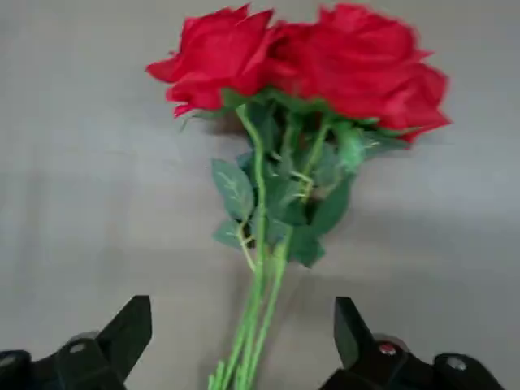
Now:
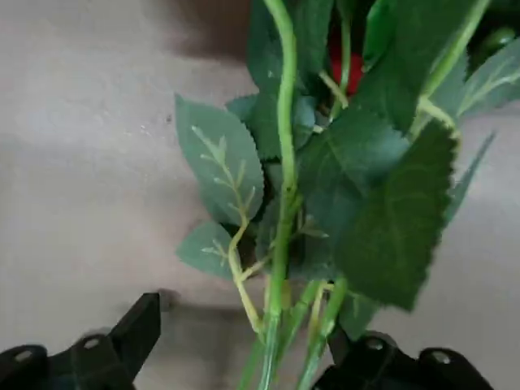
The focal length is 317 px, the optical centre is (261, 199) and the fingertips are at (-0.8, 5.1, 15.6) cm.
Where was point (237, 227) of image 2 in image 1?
[242, 220]
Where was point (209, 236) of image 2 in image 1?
[229, 226]
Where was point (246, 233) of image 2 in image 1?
[247, 222]
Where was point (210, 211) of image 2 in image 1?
[228, 212]
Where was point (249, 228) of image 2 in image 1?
[248, 220]
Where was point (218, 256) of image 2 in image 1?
[233, 235]
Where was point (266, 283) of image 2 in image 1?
[256, 248]
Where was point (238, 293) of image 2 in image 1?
[243, 255]
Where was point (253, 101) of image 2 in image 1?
[248, 158]
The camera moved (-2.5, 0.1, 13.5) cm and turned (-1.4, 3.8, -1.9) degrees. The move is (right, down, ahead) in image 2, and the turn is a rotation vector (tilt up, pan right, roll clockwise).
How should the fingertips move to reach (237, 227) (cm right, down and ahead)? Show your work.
Match in image 1: (242, 220)
Lens distortion: small
Without the rotation = (242, 220) rotated by (1.4, -3.8, 1.9) degrees = (220, 211)
Shift in x = 220 - 237 = -17 px
Pixels from centre = 220 - 261 = -41 px
Depth = (focal length · move right - pixels from centre · move ahead) / shift = (317 · (-2.5) - (-41) · 13.5) / (-17) = (-792.5 - (-553.5)) / (-17) = -239 / (-17) = 14.1 cm
Right of the camera = (x - centre x) · depth / focal length = (237 - 261) · 14.1 / 317 = -1.1 cm
Down from the camera = (y - centre y) · depth / focal length = (227 - 199) · 14.1 / 317 = 1.2 cm
From the fingertips = (right, down, depth) - fingertips = (-1.1, 1.2, 14.1) - (-0.8, 5.1, 15.6) = (-0.3, -3.9, -1.5) cm
If I closed now, would that point be between the fingertips? no
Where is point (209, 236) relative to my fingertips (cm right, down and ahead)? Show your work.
Match in image 1: (229, 226)
Lens distortion: small, but the parallax is too slight for a reliable depth
Depth ≈ 14.3 cm
Right of the camera = (x - centre x) · depth / focal length = (209 - 261) · 14.3 / 317 = -2.3 cm
Down from the camera = (y - centre y) · depth / focal length = (236 - 199) · 14.3 / 317 = 1.7 cm
From the fingertips = (right, down, depth) - fingertips = (-2.3, 1.7, 14.3) - (-0.8, 5.1, 15.6) = (-1.5, -3.4, -1.3) cm
If I closed now, would that point be between the fingertips? no
